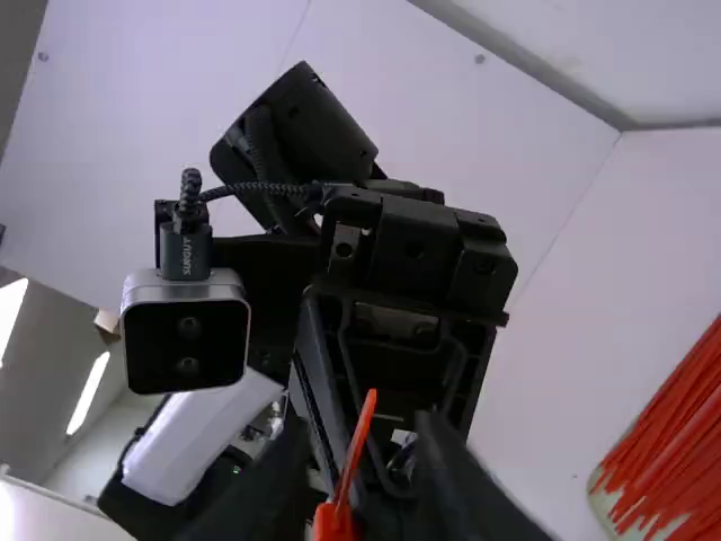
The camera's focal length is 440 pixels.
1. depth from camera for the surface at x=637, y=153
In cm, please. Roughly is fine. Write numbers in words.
Seventy-five centimetres
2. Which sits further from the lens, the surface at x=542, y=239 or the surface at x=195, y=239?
The surface at x=542, y=239
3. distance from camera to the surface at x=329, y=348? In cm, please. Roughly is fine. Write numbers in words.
Fourteen centimetres
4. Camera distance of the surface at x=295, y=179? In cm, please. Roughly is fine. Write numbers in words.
Twenty-two centimetres
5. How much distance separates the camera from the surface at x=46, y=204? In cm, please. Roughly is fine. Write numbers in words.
Eighty centimetres
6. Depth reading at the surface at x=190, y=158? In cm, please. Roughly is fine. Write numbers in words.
Eighty centimetres
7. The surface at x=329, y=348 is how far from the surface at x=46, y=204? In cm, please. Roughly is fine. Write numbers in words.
Eighty-nine centimetres
